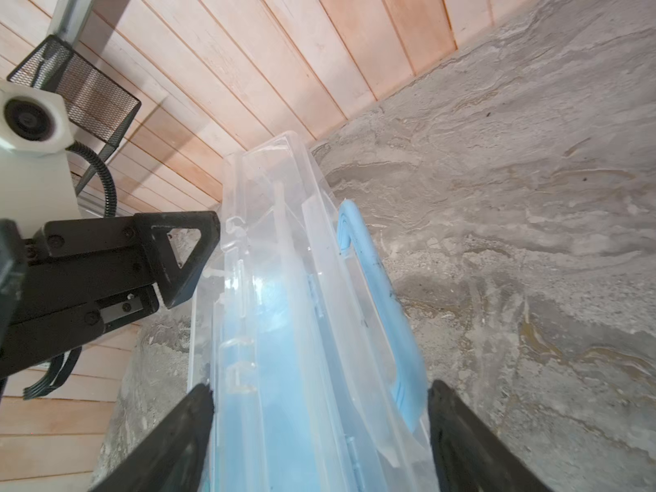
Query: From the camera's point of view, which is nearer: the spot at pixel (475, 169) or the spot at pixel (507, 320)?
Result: That would be the spot at pixel (507, 320).
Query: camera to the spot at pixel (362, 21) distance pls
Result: It's about 40.7cm away.
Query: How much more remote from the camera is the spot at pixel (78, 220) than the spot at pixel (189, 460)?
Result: 8.4cm, approximately.
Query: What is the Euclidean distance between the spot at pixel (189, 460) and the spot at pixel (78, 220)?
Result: 15.8cm or so.
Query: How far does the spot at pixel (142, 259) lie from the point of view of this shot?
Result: I'd say 18.9cm.
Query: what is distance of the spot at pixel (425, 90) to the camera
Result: The camera is 41.3cm from the spot at pixel (425, 90).
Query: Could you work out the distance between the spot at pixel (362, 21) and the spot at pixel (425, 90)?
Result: 13.5cm
